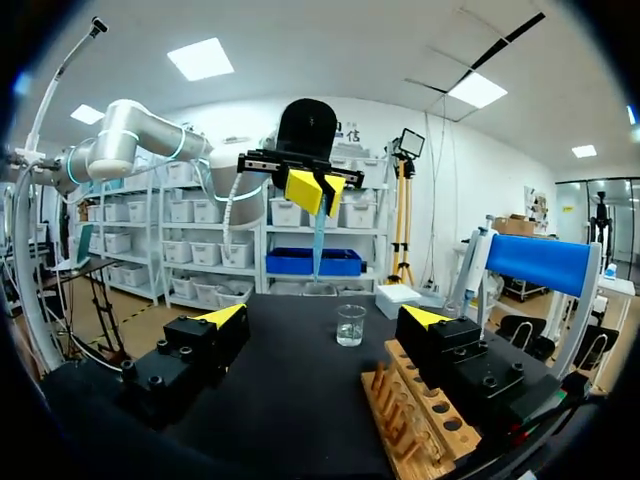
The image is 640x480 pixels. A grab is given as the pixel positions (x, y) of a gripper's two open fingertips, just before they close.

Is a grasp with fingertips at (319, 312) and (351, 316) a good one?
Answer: No

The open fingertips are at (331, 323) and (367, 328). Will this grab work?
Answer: Yes

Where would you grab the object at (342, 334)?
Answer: [[331, 321], [368, 323]]

